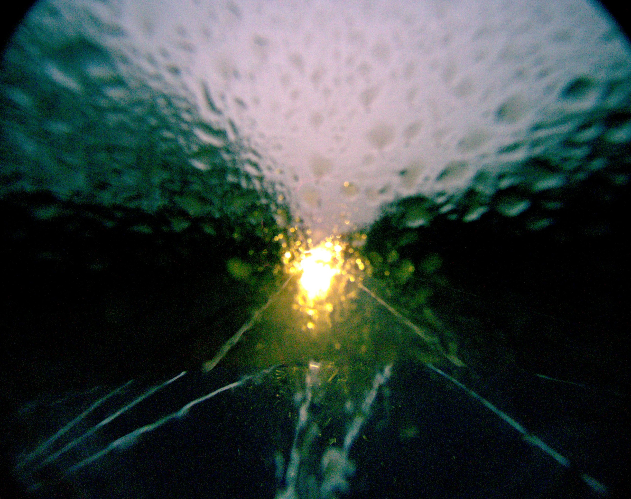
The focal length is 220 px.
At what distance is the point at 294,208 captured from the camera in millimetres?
49082

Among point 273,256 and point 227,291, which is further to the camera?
point 273,256

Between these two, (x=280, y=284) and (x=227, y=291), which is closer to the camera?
(x=227, y=291)

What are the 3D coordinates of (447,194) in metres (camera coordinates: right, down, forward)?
(15.16, -6.63, 25.64)

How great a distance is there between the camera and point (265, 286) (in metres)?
11.2

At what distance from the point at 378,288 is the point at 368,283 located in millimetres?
1555

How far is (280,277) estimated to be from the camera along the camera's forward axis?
14631mm

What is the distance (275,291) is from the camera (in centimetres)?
966

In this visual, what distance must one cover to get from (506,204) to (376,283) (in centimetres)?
738

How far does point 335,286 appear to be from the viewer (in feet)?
32.6

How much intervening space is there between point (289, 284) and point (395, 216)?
31.1 metres

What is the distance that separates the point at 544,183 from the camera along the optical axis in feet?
35.9

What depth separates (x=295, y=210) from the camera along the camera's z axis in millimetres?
49285

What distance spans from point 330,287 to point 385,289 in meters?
2.28

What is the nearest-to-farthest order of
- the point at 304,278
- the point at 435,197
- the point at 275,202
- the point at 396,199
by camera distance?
1. the point at 304,278
2. the point at 435,197
3. the point at 396,199
4. the point at 275,202

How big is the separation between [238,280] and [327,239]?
191ft

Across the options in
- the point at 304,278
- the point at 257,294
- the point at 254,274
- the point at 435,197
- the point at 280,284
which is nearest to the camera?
the point at 257,294

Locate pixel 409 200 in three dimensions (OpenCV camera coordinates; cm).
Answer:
(1310, -720, 3139)

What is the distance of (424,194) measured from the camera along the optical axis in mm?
32410

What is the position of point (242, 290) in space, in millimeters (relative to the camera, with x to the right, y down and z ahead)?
(-3505, 1823, 10407)

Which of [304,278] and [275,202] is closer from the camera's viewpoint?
[304,278]

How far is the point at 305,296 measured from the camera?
7.98 meters

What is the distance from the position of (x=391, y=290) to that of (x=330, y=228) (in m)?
63.1
